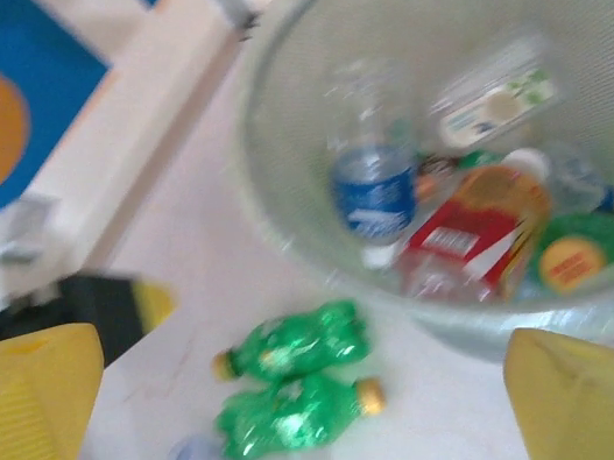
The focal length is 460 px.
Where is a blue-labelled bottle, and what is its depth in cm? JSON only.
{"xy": [368, 98], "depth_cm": 36.2}
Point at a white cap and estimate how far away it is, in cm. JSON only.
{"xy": [529, 161], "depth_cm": 29.8}
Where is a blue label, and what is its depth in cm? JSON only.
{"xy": [376, 209], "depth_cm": 33.0}
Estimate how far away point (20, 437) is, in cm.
6.9
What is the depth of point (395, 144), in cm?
33.4
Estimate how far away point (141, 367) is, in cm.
56.2
